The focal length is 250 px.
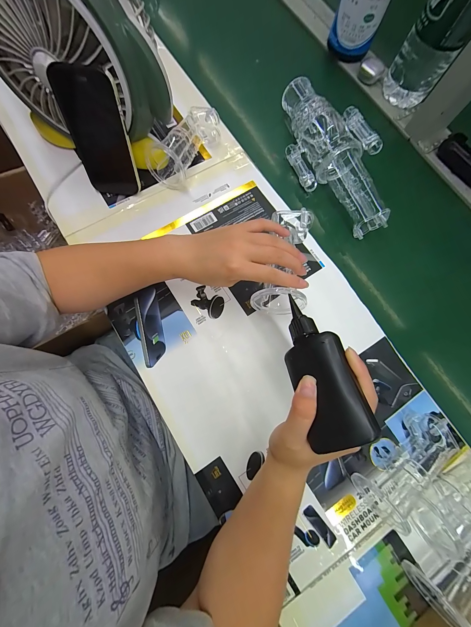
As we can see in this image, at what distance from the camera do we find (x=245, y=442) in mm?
331

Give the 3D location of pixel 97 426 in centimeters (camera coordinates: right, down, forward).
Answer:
(-14.9, 12.3, 26.8)

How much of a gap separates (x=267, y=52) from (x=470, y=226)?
74.1 cm

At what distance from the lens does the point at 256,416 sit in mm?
335

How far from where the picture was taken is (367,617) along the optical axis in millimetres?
296

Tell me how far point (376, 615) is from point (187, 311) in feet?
1.459

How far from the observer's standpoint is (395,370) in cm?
36.9

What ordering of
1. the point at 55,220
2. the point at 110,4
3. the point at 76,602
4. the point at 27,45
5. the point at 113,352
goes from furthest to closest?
the point at 113,352 → the point at 55,220 → the point at 27,45 → the point at 110,4 → the point at 76,602

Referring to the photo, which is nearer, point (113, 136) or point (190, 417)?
point (190, 417)

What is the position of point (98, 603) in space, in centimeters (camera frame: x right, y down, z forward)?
(-10.5, 22.2, 18.9)

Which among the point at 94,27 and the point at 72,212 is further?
the point at 72,212

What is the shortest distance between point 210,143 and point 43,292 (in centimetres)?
36.3

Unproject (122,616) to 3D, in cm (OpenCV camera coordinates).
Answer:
(-9.4, 25.2, 20.5)

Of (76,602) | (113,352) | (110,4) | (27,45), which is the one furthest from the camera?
(113,352)

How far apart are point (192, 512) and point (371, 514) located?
0.934ft

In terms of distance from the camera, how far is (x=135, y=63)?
1.013ft

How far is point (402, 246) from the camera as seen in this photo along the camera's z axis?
0.603 meters

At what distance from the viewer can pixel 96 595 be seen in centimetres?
19.0

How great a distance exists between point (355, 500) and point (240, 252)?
35.6cm

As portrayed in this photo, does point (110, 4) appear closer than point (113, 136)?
Yes

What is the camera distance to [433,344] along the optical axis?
58.8 cm

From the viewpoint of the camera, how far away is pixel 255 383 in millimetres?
347

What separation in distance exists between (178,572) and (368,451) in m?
0.356
